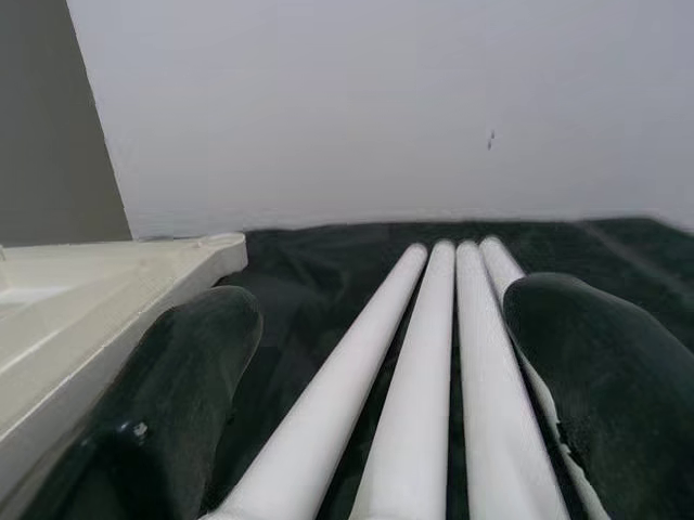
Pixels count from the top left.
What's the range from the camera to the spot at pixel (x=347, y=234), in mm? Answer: 588 millimeters
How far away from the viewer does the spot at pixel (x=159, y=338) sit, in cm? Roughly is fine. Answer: 7 centimeters
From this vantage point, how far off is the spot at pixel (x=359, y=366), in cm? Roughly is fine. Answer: 26 centimeters
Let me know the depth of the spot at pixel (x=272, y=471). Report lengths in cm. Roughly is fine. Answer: 18 centimeters
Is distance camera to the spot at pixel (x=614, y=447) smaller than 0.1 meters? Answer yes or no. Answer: yes
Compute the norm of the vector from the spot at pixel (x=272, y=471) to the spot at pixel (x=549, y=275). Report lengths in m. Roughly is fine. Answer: 0.14 meters
